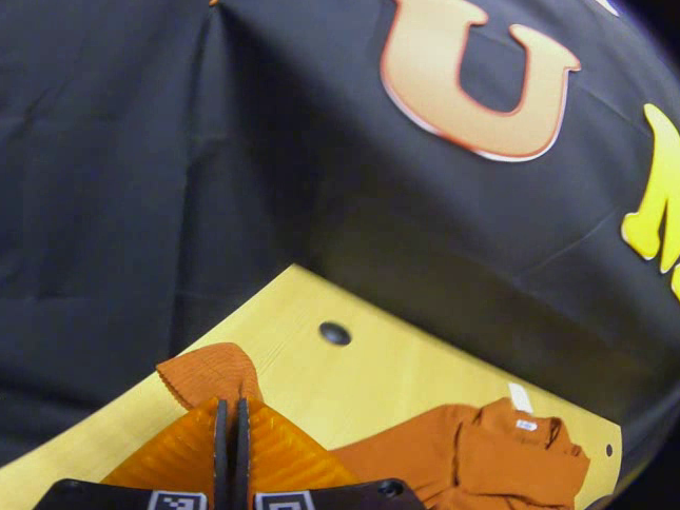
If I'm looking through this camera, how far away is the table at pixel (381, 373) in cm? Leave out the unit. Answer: 44.9
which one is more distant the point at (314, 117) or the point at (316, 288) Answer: point at (316, 288)
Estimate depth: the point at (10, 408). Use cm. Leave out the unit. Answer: 38.2
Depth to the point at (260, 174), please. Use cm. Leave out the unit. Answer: 57.0
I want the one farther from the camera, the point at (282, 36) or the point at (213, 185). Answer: point at (213, 185)
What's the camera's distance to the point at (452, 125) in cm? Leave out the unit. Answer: 43.9
